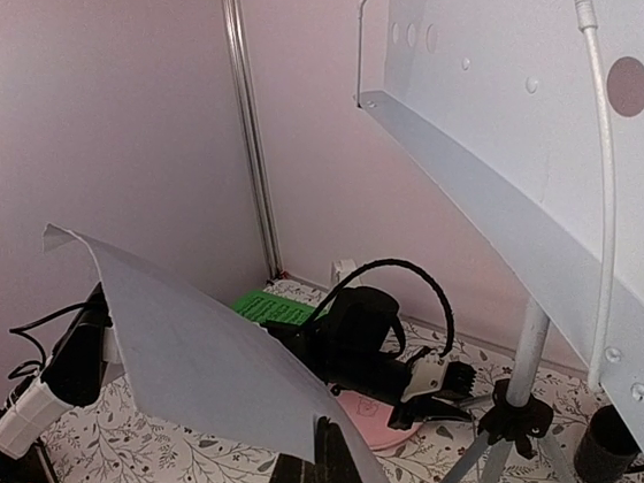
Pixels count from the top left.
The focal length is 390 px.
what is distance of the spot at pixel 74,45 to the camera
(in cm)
Around 56.8 cm
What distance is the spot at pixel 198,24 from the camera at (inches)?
Around 29.9 in
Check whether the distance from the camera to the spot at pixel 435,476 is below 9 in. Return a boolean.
False
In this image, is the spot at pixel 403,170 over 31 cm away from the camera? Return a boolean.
True
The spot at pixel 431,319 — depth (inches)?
Around 31.1 in
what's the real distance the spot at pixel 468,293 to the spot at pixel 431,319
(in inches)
Around 4.4 in
